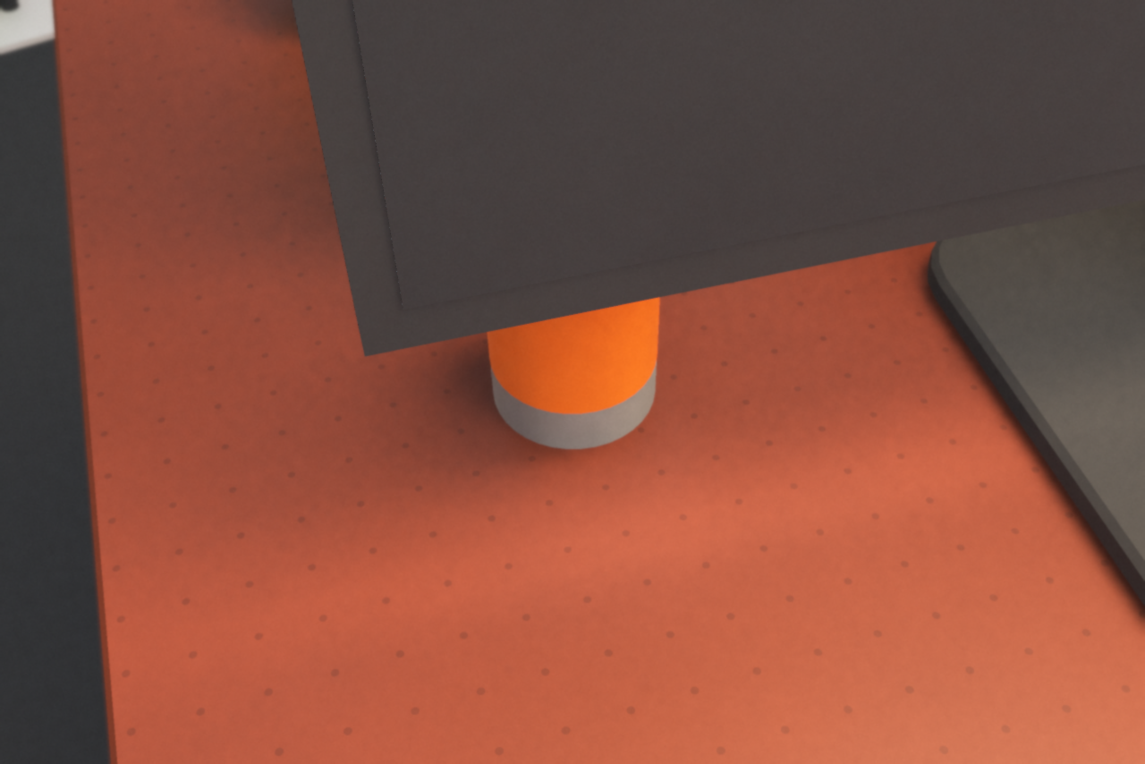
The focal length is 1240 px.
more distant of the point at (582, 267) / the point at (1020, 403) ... The point at (1020, 403).
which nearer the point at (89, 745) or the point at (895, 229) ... The point at (895, 229).
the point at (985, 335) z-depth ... 360 mm.
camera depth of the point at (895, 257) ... 398 mm.
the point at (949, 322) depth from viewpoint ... 378 mm.
